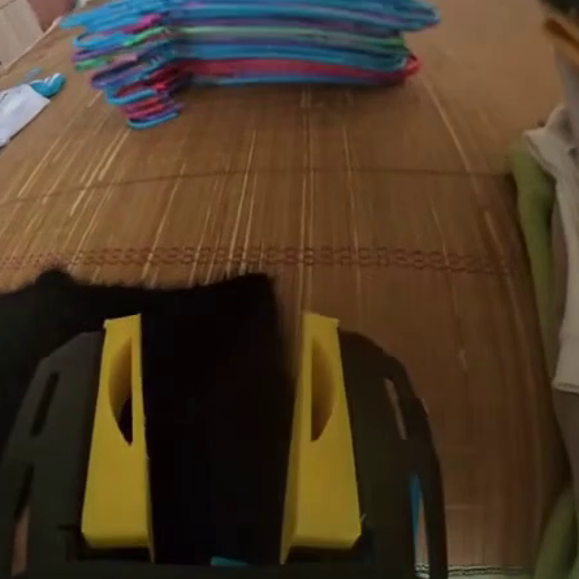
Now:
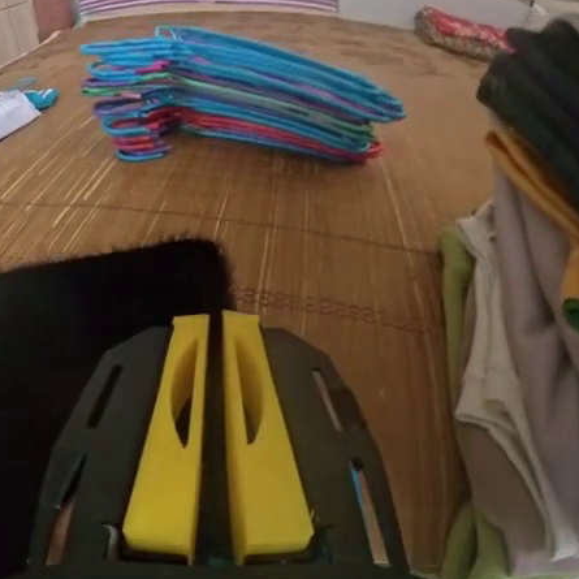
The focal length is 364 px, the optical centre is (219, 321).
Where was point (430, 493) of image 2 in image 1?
[523, 479]
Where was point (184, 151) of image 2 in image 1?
[199, 106]
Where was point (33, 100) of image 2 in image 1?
[39, 90]
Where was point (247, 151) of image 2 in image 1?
[270, 92]
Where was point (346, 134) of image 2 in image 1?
[376, 51]
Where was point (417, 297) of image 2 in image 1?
[490, 232]
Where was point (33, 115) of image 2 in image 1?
[41, 104]
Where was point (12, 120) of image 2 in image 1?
[21, 115]
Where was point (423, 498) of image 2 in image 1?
[515, 486]
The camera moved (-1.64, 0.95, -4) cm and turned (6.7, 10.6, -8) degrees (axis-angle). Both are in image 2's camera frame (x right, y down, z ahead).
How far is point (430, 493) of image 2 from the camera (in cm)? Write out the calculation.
Match in image 1: (523, 479)
Lens distortion: too large to triangulate
Depth by eye ≈ 19.3 cm
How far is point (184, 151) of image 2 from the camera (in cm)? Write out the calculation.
Match in image 1: (199, 106)
Lens distortion: too large to triangulate
Depth by eye ≈ 43.4 cm
